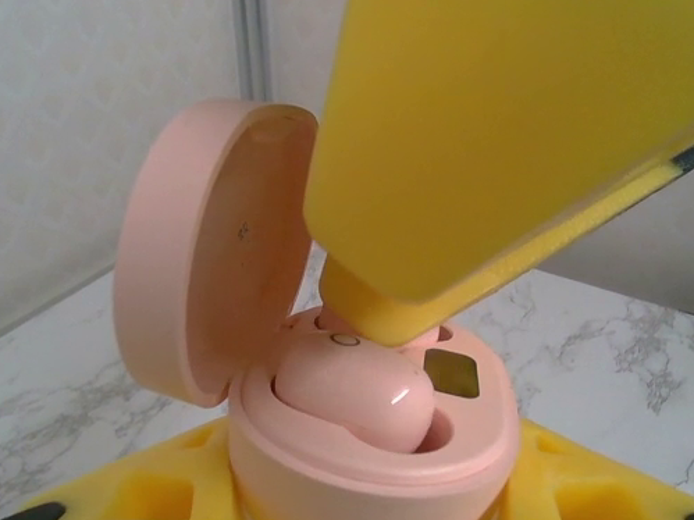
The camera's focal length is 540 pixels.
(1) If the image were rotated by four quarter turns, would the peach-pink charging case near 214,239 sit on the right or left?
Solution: left
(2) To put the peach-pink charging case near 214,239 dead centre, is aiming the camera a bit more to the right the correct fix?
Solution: no
